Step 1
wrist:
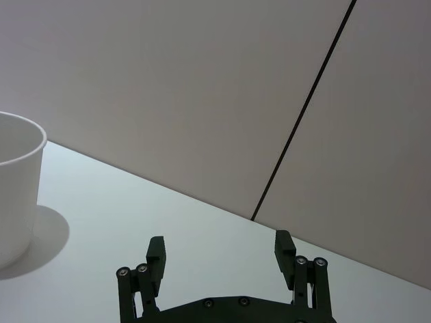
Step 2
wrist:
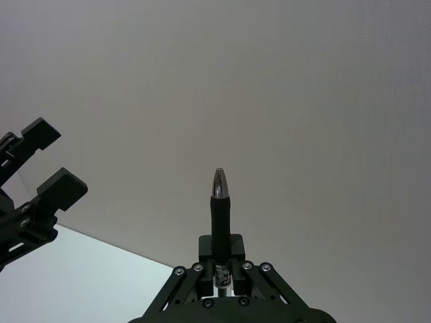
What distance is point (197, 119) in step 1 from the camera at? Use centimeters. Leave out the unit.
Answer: 34.2
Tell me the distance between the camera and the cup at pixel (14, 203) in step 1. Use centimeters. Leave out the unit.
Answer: 18.8
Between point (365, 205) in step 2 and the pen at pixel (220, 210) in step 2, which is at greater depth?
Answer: point (365, 205) in step 2
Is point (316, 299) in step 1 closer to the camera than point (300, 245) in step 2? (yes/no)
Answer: Yes
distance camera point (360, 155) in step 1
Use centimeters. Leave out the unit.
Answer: 30.8
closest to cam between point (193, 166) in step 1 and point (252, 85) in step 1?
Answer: point (252, 85) in step 1
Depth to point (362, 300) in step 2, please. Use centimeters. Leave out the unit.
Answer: 31.2
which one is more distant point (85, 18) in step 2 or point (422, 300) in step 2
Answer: point (85, 18) in step 2
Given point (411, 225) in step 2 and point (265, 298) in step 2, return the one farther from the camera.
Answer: point (411, 225) in step 2
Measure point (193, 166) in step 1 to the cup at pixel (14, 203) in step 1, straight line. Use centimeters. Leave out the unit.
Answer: 21.9
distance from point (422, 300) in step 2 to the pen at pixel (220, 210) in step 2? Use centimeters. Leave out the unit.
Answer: 26.5
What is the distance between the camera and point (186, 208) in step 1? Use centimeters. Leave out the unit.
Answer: 36.5
